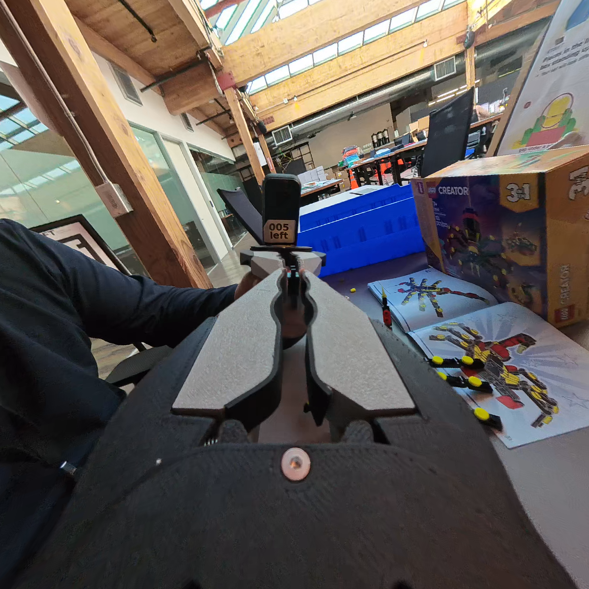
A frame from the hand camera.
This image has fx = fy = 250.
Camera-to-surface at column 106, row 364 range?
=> 2166 mm.
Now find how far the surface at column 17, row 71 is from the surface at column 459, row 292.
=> 1444 mm.
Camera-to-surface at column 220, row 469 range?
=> 49 mm.
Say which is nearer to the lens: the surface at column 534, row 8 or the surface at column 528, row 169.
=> The surface at column 528, row 169.
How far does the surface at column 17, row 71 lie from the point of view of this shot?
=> 825 mm.
